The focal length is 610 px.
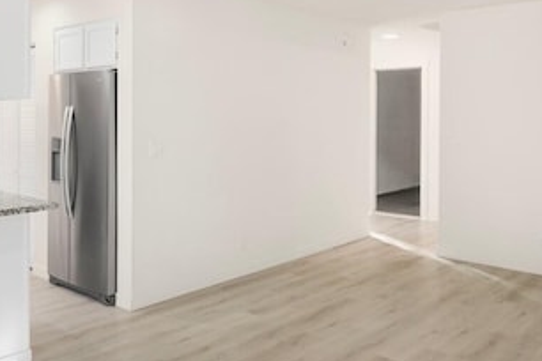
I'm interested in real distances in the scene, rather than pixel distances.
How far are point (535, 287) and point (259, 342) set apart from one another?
2790 millimetres

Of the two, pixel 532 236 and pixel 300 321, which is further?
pixel 532 236

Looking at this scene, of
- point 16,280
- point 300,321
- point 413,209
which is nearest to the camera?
point 16,280

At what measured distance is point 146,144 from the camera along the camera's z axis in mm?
4722

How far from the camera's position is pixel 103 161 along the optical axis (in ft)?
15.5

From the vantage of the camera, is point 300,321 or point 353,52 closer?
point 300,321

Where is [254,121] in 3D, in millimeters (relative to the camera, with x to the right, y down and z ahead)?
(-159, -549, 5784)

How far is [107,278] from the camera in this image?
4.70m

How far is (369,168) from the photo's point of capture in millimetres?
8155

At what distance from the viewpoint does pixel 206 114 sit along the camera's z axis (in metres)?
5.25

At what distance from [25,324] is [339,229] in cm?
421

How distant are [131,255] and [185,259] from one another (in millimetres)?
591

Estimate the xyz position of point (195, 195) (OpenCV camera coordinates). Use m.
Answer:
(-0.64, 0.13, 5.18)

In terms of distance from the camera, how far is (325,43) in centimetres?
670

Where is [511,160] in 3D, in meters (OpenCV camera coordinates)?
(2.33, -0.19, 6.02)

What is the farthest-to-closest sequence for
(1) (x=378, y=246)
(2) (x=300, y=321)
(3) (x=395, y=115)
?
1. (3) (x=395, y=115)
2. (1) (x=378, y=246)
3. (2) (x=300, y=321)

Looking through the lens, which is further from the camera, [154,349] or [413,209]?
[413,209]

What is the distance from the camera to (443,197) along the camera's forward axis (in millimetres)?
6479

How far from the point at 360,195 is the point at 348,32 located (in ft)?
6.25

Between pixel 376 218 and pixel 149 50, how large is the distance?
16.7 ft

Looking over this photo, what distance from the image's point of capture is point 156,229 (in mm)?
4833

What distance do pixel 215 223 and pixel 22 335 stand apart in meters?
2.19

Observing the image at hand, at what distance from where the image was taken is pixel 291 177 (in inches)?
247
